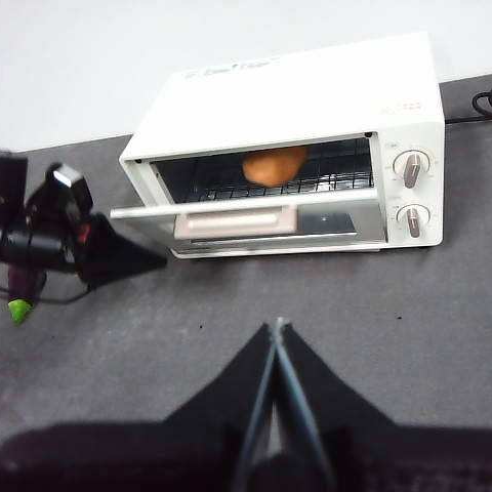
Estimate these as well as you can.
- More than 50 centimeters wide: is that true of the cream-white oven located at 292,92? Answer yes or no.
- No
- How distant is the cream-white oven located at 292,92 from the orange-brown potato located at 274,165? A rough figure will do. Use a full sentence.
- In the real scene, the orange-brown potato located at 274,165 and the cream-white oven located at 292,92 are separated by 9 centimeters, point to point.
- I'm trying to figure out if the cream-white oven located at 292,92 or the small purple eggplant located at 18,309 is closer to the camera. Which? Use a full sentence.
- Depth-wise, of the cream-white oven located at 292,92 and the small purple eggplant located at 18,309, the nearer is the cream-white oven.
- Work out how far the orange-brown potato located at 274,165 is from the camera's viewpoint. A rough figure will do. Use a full sentence.
- The z-distance from the camera to the orange-brown potato located at 274,165 is 53 centimeters.
